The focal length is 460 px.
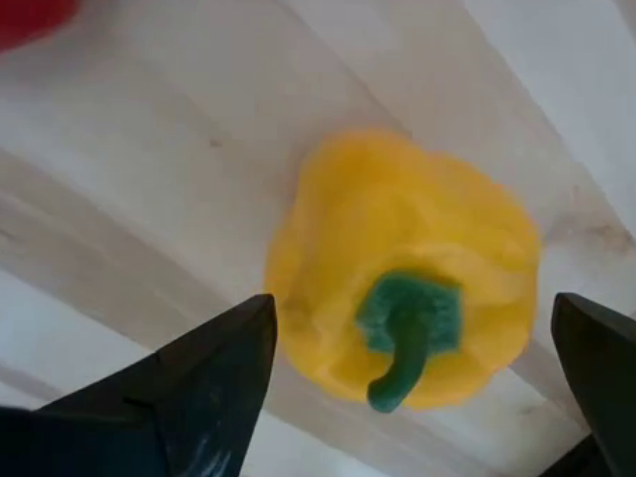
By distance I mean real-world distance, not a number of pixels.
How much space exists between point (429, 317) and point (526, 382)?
0.498 feet

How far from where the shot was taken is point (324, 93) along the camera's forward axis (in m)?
0.155

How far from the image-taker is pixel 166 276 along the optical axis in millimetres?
178

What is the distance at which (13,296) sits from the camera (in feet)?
0.575

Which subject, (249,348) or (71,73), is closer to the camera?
(249,348)

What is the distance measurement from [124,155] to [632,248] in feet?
0.708

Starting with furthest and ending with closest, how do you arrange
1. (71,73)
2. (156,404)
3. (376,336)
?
(71,73) → (376,336) → (156,404)

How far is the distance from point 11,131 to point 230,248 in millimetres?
76

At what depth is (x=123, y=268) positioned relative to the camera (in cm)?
17.5

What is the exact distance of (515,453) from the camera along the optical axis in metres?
0.246

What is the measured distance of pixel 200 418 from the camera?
72 millimetres

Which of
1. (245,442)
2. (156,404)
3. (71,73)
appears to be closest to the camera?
(156,404)

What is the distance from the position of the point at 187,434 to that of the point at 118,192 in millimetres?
115

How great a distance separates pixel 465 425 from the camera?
0.759 ft

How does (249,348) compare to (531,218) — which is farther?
(531,218)

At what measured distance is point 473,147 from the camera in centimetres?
16.8

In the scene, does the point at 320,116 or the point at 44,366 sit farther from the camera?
the point at 44,366

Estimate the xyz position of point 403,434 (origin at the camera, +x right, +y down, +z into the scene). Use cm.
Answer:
(4.4, 10.0, 22.8)

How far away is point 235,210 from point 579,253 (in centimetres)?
15.1

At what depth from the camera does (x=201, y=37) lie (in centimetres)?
14.5

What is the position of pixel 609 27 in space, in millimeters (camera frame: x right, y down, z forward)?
(107, -78, 153)

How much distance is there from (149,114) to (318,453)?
0.174m

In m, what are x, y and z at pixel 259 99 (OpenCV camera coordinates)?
(-0.019, -0.046, 0.154)
